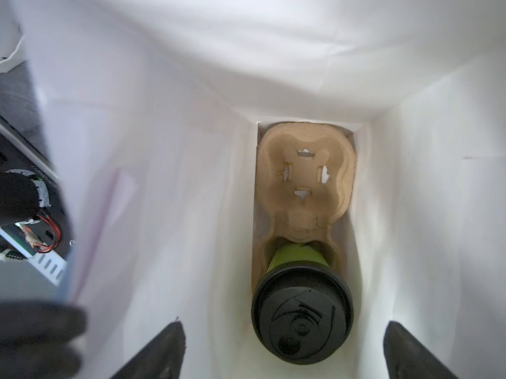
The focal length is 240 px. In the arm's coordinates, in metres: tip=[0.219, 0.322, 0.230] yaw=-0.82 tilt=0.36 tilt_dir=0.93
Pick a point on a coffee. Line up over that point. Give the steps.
Coffee: pixel (301, 318)
Going straight down, the gripper lands at: (291, 229)
Offset right in the image ≈ 0.010 m
Offset up in the image ≈ -0.051 m
Image right, in the arm's axes = (cos(yaw), sin(yaw)) = (cos(-0.82), sin(-0.82)) = (0.682, -0.731)
Image up, in the arm's axes = (-sin(yaw), cos(yaw)) = (0.731, 0.682)
Move = offset right · image right + offset up · image up = 0.010 · (0.682, -0.731) + (-0.051) · (0.731, 0.682) = (-0.030, -0.042) m
New position = tip + move = (0.219, 0.322) + (-0.030, -0.042) = (0.189, 0.280) m
Distance to move = √((-0.030)² + (-0.042)²) = 0.052 m
Already lined up (within 0.02 m)? 0.052 ≥ 0.02, so no
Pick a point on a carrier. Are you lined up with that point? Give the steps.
Carrier: pixel (304, 170)
Going straight down, the gripper lands at: (291, 229)
Offset right in the image ≈ 0.015 m
Offset up in the image ≈ 0.064 m
Image right, in the arm's axes = (cos(yaw), sin(yaw)) = (cos(-0.82), sin(-0.82)) = (0.682, -0.731)
Image up, in the arm's axes = (-sin(yaw), cos(yaw)) = (0.731, 0.682)
Move = offset right · image right + offset up · image up = 0.015 · (0.682, -0.731) + 0.064 · (0.731, 0.682) = (0.057, 0.033) m
New position = tip + move = (0.219, 0.322) + (0.057, 0.033) = (0.276, 0.355) m
Distance to move = √(0.057² + 0.033²) = 0.066 m
Lined up (within 0.02 m)? 0.066 ≥ 0.02, so no
